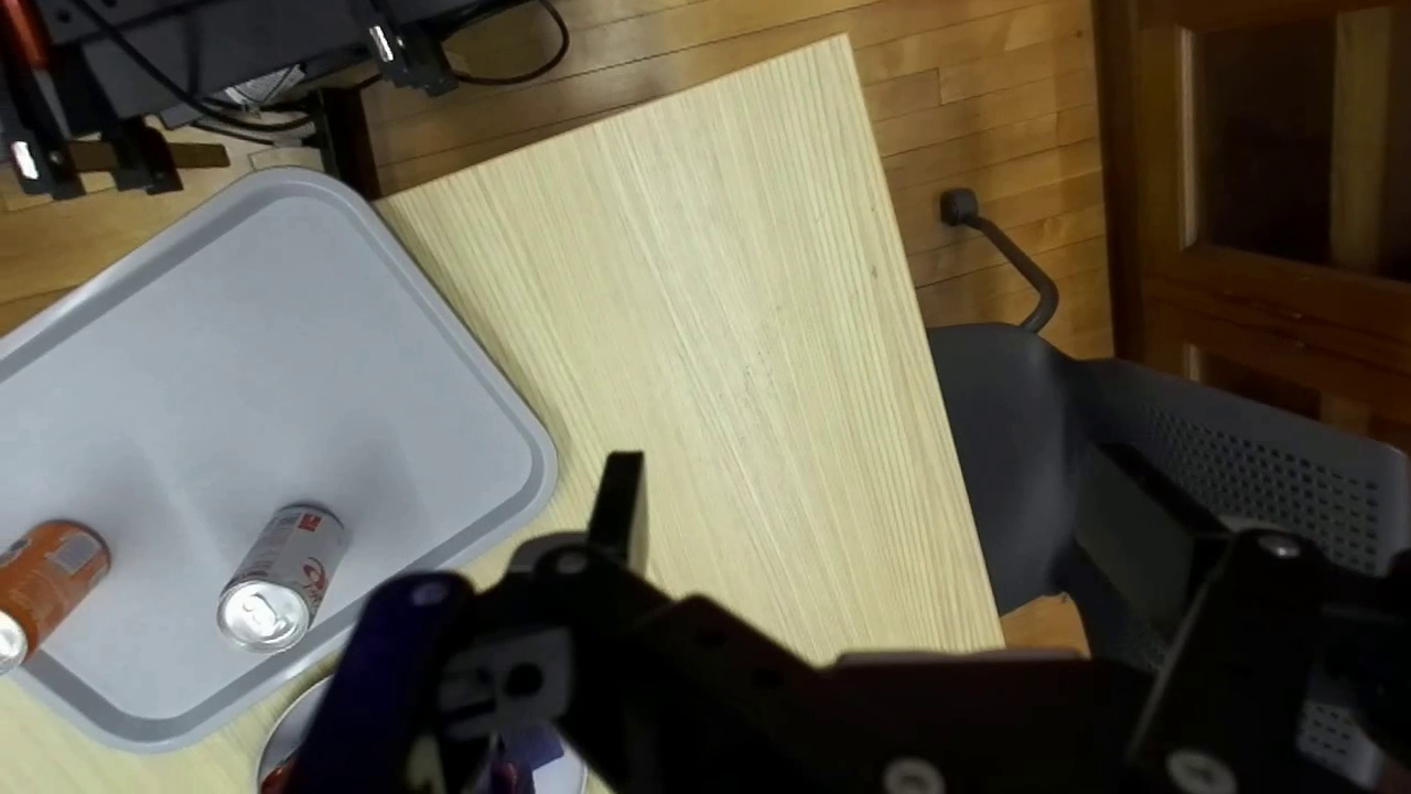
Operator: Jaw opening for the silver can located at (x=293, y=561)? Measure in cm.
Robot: 5.5 cm
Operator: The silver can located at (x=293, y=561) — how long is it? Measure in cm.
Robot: 10.5 cm
